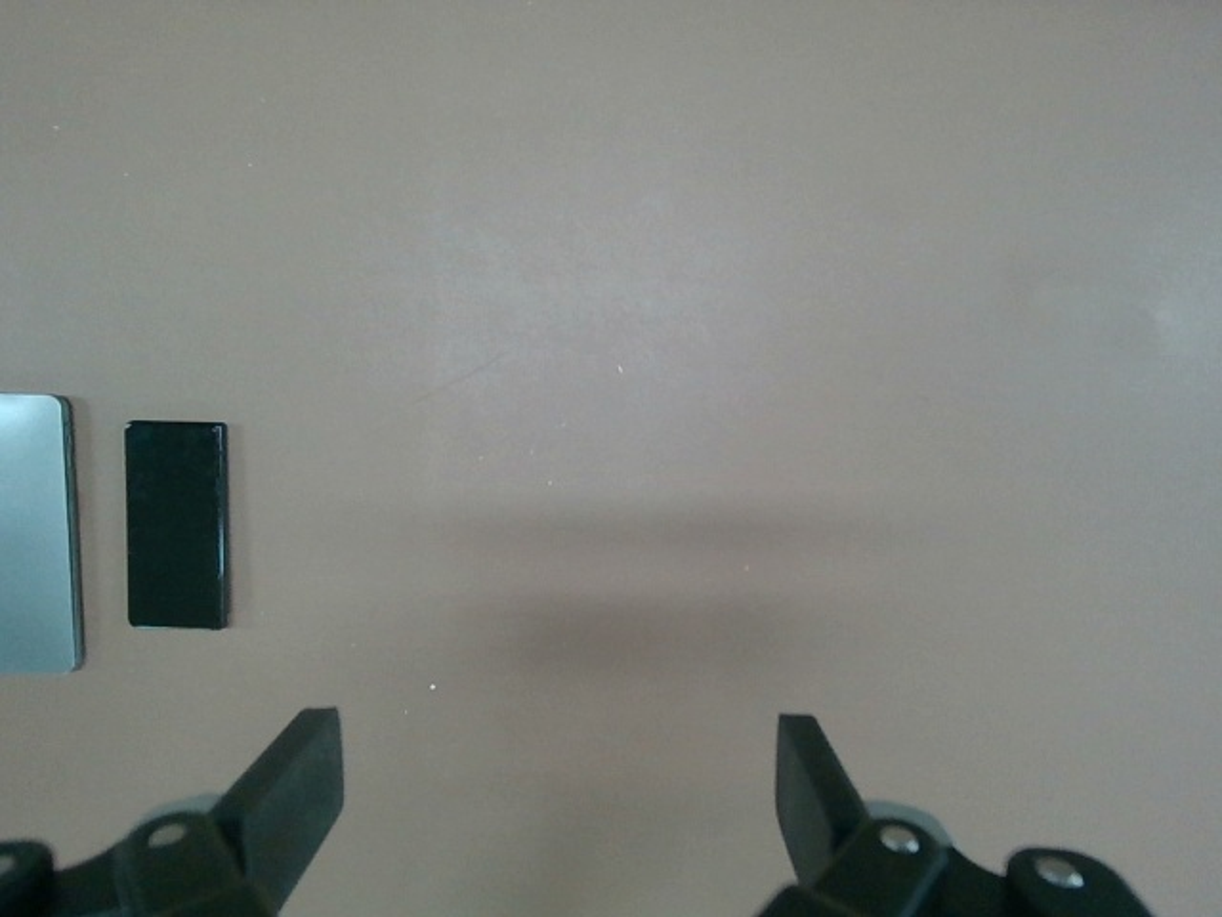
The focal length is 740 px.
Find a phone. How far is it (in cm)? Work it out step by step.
Pixel: (176, 459)
Endpoints: (175, 422), (179, 628)
Span in pixels = √((179 − 175)² + (628 − 422)²) = 206 px
True span ≈ 15.8 cm
Depth = focal length × true span ÷ span in pixels = 740 × 15.8 ÷ 206 = 56.8 cm
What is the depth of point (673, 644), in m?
0.569
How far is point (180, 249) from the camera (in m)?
0.538
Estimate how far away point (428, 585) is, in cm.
56.3
